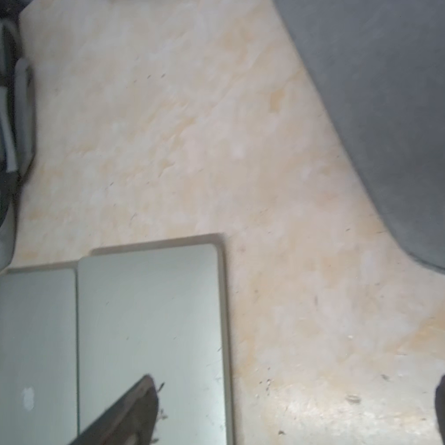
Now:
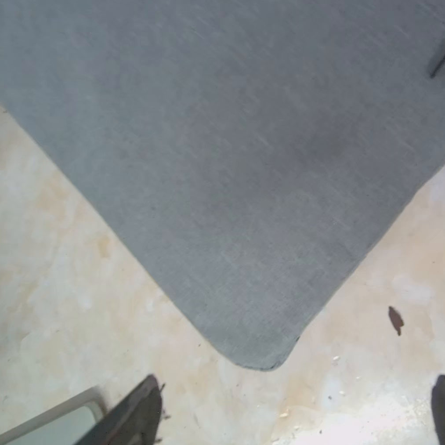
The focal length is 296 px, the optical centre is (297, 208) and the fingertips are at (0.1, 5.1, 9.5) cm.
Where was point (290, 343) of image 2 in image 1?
out of view
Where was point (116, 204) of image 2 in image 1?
[333, 41]
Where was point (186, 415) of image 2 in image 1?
[306, 293]
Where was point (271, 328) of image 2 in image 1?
out of view
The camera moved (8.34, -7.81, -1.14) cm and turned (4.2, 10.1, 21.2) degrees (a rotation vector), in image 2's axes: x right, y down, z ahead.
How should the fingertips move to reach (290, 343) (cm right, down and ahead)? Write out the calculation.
Match in image 1: out of view, so can't triangulate
Depth by eye ≈ 18.2 cm
Right of the camera ≈ -0.5 cm
Down from the camera ≈ 7.7 cm
Offset = (right, down, depth) - fingertips = (-0.5, 7.7, 18.2) - (0.1, 5.1, 9.5) = (-0.6, 2.6, 8.7) cm
Between the fingers? no
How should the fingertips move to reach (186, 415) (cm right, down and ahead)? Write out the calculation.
Match in image 1: (306, 293)
Lens distortion: small
Corrected for the turn = (306, 293) rotated by (-4.2, -10.1, -21.2) degrees = (289, 317)
Parallax in x = 289 - 186 = 103 px
Pixels from centre = 289 - 297 = -8 px
Depth = (focal length · move right - pixels from centre · move ahead) / parallax = (296 · 8.34 - (-8) · (-1.14)) / 103 = (2468.64 - 9.12) / 103 = 2459.52 / 103 = 23.9 cm
Right of the camera ≈ -9.0 cm
Down from the camera ≈ 15.6 cm
Offset = (right, down, depth) - fingertips = (-9.0, 15.6, 23.9) - (0.1, 5.1, 9.5) = (-9.1, 10.5, 14.4) cm
Between the fingers? no
